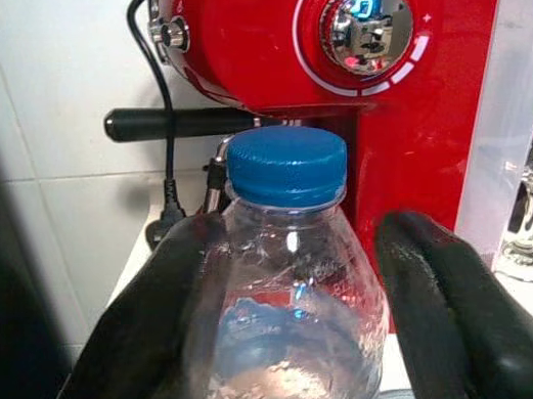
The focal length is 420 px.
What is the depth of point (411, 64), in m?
0.229
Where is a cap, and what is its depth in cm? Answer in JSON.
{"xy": [287, 164], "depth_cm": 9.4}
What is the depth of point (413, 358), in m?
0.079
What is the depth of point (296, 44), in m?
0.219
